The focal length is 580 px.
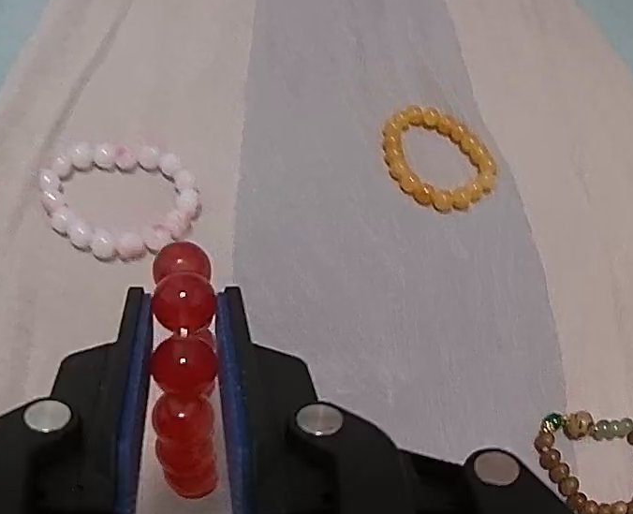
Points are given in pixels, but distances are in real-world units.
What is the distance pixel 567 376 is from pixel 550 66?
230 millimetres

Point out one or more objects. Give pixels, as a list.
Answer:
- small wooden-bead bracelet (596, 465)
- yellow bead bracelet (438, 156)

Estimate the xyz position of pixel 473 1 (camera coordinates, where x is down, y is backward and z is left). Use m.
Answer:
(-0.192, -0.410, -0.131)

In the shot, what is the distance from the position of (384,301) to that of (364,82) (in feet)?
0.478

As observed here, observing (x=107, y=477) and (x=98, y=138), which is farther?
(x=98, y=138)

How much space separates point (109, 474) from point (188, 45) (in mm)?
313

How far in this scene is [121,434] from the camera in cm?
7.4

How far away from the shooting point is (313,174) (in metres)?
0.287

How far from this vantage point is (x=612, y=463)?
225mm

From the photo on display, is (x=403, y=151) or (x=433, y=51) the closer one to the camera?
(x=403, y=151)

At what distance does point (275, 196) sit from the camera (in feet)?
0.905

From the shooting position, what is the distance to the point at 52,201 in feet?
0.808

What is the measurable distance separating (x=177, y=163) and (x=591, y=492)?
247 millimetres

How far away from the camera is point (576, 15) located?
428 mm

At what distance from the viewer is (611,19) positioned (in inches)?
17.21

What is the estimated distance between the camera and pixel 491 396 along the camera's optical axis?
23.7 cm

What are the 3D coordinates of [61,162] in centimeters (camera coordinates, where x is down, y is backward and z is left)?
(-4.4, -25.7, 12.3)

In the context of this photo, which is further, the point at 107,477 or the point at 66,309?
the point at 66,309
